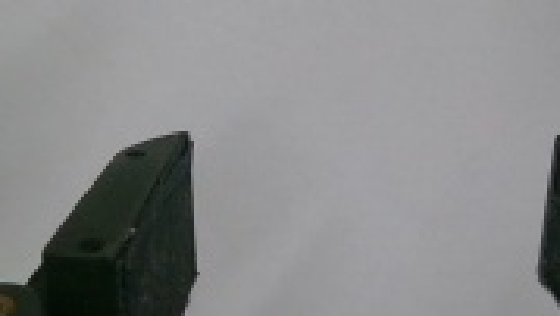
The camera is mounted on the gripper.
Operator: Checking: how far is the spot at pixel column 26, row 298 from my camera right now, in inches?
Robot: 2.8 in
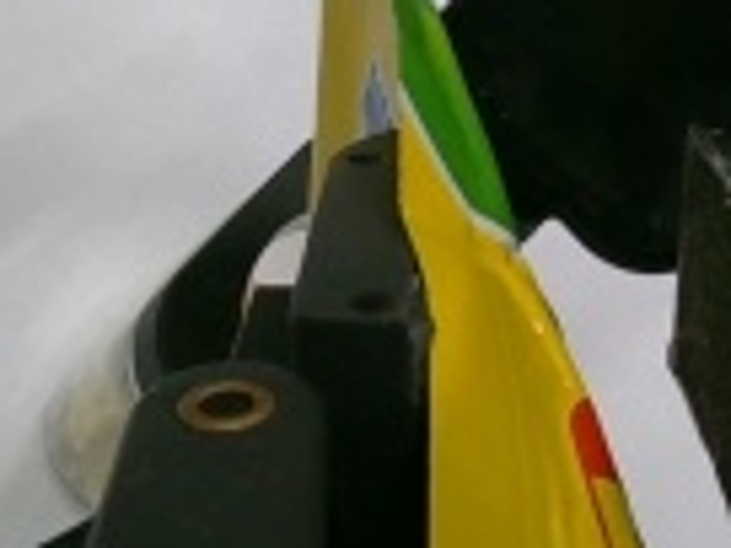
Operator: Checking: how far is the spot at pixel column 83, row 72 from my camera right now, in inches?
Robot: 12.1 in
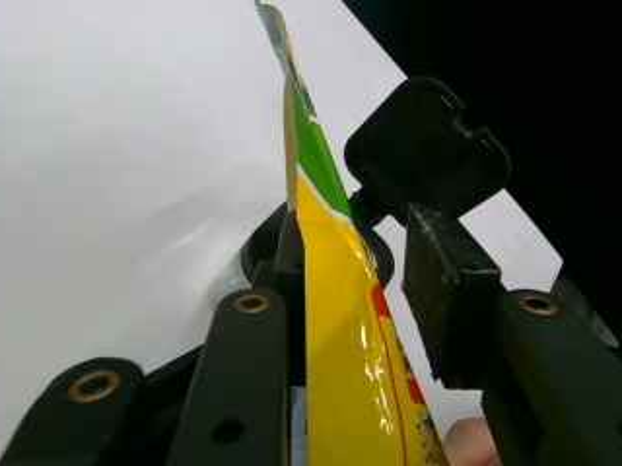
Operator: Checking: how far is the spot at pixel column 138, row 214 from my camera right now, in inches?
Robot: 10.8 in
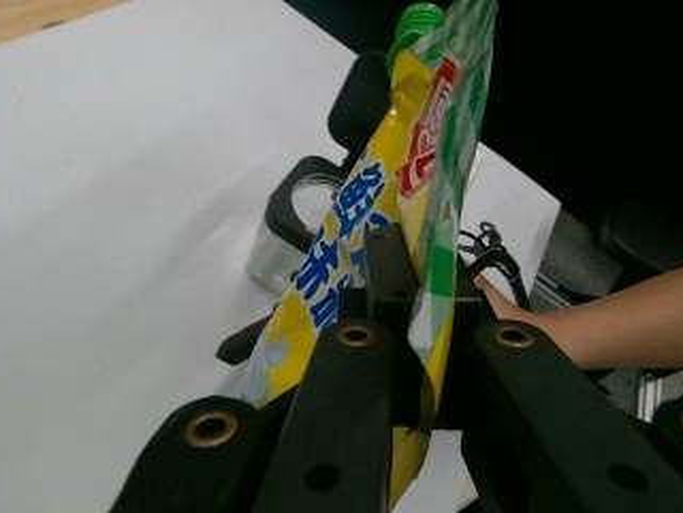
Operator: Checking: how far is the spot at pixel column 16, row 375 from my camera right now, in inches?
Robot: 10.7 in
